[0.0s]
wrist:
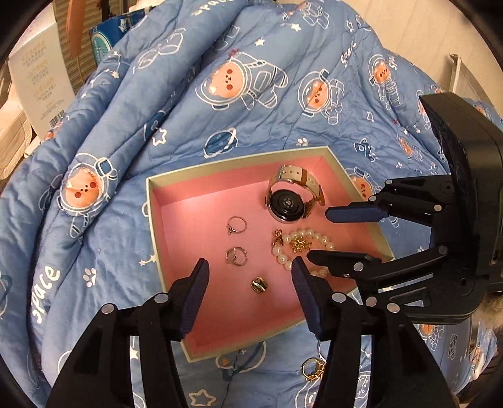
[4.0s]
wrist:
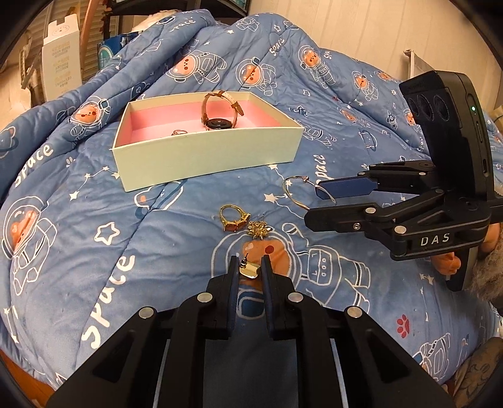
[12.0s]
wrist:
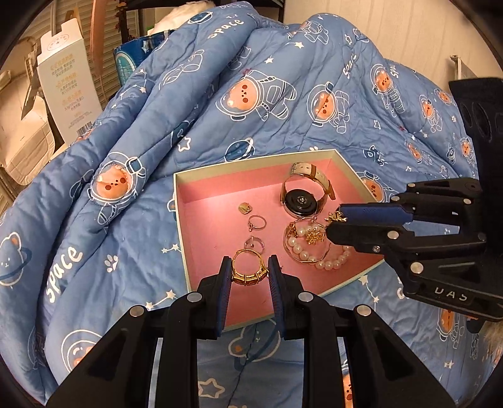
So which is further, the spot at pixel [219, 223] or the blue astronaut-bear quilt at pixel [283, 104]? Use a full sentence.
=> Of the two, the spot at pixel [219, 223] and the blue astronaut-bear quilt at pixel [283, 104], the farther is the blue astronaut-bear quilt at pixel [283, 104].
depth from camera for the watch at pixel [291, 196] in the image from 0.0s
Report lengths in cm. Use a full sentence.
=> As far as I can tell, the watch at pixel [291, 196] in the image from 0.0s is 21.0 cm from the camera.
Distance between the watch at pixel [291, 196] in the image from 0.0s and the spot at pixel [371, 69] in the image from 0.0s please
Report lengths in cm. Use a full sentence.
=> The Euclidean distance from the watch at pixel [291, 196] in the image from 0.0s to the spot at pixel [371, 69] in the image from 0.0s measures 32.7 cm.
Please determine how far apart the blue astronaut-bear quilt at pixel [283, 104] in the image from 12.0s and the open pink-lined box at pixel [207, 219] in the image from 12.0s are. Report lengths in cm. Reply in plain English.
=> Straight-line distance, the blue astronaut-bear quilt at pixel [283, 104] in the image from 12.0s to the open pink-lined box at pixel [207, 219] in the image from 12.0s: 19.6 cm.
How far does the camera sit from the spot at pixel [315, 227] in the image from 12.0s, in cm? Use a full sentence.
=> The spot at pixel [315, 227] in the image from 12.0s has a depth from the camera of 20.2 cm.
